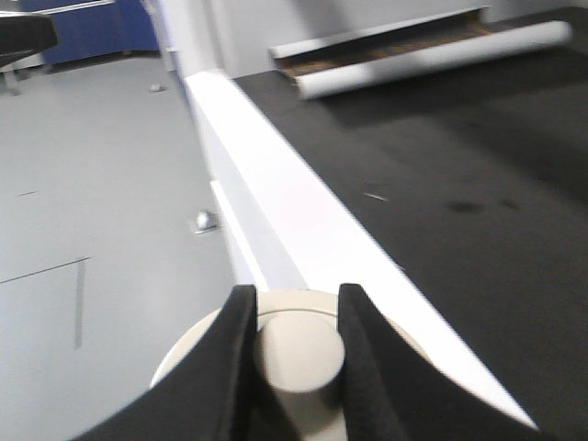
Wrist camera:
[INFO] larger camera distance the spot at [112, 344] or the spot at [359, 122]: the spot at [112, 344]
[INFO] distant one of the spot at [71, 132], the spot at [382, 378]: the spot at [71, 132]
[INFO] the spot at [260, 356] z-depth: 10.3 centimeters
[INFO] the spot at [228, 117] range from camera: 57.2 centimeters
[INFO] the spot at [584, 316] / the spot at [359, 122] distance: 34.7 centimeters
[INFO] estimated depth of the spot at [584, 316]: 28.2 centimeters
[INFO] distance the spot at [382, 378] to the spot at [228, 117]: 52.4 centimeters
